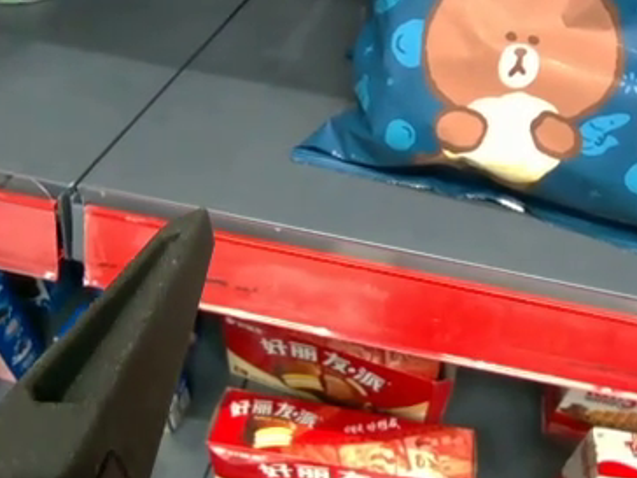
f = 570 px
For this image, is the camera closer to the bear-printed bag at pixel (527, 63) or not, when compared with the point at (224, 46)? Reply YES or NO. YES.
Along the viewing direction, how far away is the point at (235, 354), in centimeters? Approx. 66.3 cm.
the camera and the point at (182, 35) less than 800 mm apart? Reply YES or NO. YES.
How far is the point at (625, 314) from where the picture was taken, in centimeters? Approx. 25.3 cm.
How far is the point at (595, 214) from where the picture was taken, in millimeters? Approx. 286 mm.
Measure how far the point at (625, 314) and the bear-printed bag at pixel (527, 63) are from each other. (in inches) Approx. 4.9 in.
